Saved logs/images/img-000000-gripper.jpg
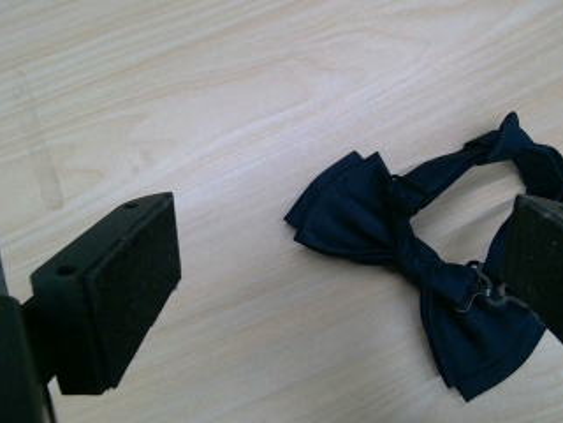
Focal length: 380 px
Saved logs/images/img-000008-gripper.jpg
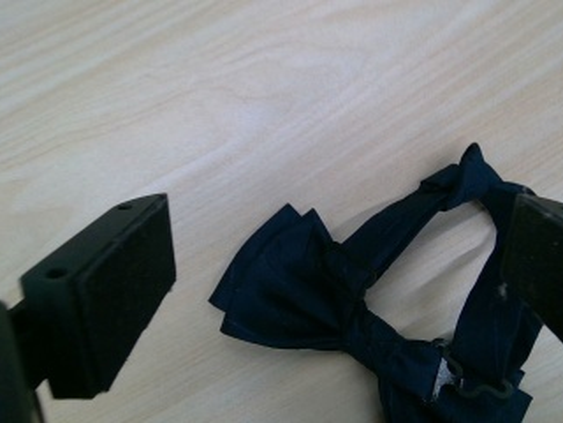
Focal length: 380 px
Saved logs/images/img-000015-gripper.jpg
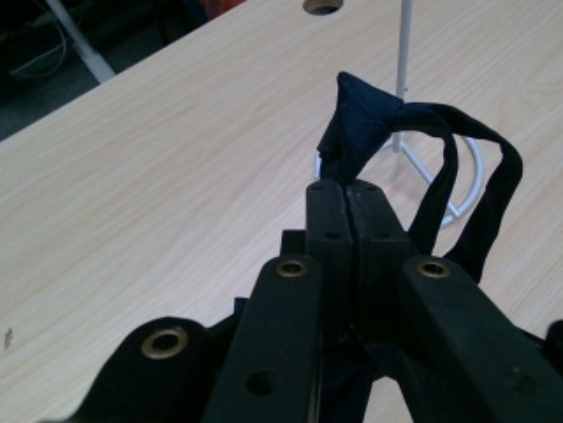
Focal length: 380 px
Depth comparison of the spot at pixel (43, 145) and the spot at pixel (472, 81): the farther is the spot at pixel (43, 145).
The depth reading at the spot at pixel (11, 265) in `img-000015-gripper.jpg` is 0.33 m.
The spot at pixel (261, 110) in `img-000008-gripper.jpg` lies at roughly 0.16 m from the camera.
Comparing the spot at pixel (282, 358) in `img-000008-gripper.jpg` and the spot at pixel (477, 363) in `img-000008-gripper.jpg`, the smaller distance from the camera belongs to the spot at pixel (477, 363) in `img-000008-gripper.jpg`.
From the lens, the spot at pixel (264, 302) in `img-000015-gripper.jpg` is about 0.07 m away.
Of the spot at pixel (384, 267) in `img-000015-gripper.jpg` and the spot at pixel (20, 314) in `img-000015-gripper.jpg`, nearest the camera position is the spot at pixel (384, 267) in `img-000015-gripper.jpg`.
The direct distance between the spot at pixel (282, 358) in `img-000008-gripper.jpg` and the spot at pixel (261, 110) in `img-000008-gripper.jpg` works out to 0.10 m.
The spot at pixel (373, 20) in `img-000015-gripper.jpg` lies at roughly 0.42 m from the camera.
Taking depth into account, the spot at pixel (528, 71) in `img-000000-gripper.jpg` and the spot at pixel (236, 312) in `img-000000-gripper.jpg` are 0.19 m apart.
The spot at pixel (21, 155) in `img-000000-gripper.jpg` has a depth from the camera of 0.21 m.
